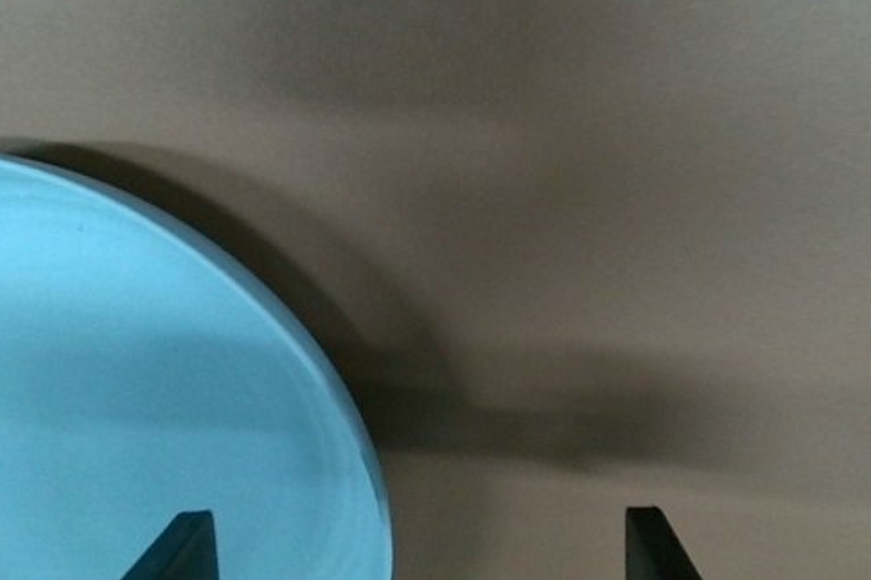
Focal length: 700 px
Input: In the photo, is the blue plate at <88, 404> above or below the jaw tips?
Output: above
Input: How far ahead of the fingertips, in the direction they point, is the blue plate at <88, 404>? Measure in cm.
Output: 4.4 centimetres
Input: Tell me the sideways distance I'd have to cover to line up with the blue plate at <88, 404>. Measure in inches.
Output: left 4.0 inches
